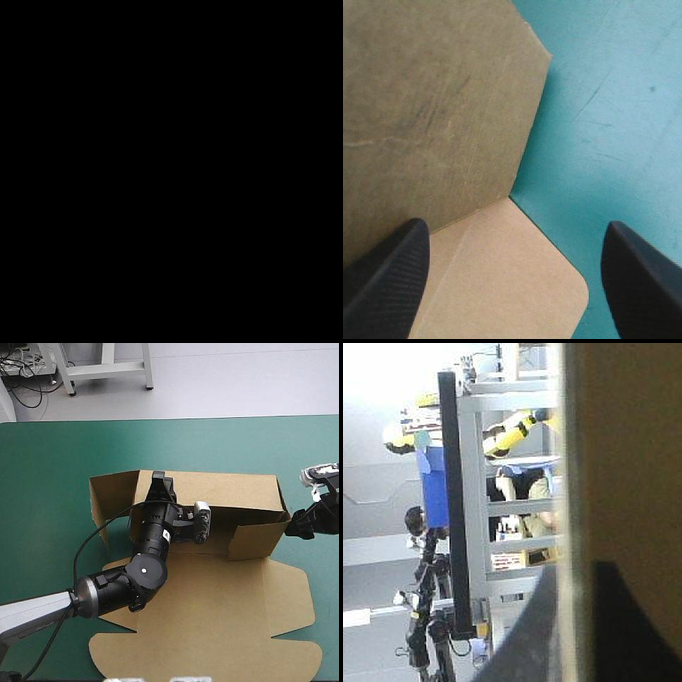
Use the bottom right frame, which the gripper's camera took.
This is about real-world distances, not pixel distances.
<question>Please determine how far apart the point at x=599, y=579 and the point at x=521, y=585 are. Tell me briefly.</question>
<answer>Just about 1.70 meters.</answer>
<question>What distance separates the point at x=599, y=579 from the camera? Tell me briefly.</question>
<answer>Roughly 0.11 meters.</answer>
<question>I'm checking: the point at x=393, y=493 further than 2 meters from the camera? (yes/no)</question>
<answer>Yes.</answer>
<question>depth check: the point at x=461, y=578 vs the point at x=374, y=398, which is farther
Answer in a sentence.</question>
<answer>That's the point at x=374, y=398.</answer>
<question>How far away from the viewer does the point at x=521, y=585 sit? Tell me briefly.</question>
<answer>Roughly 1.80 meters from the viewpoint.</answer>
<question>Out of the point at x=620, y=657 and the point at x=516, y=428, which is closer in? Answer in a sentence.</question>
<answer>The point at x=620, y=657 sits closer.</answer>
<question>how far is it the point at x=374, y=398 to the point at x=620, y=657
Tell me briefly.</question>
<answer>Approximately 4.22 meters.</answer>
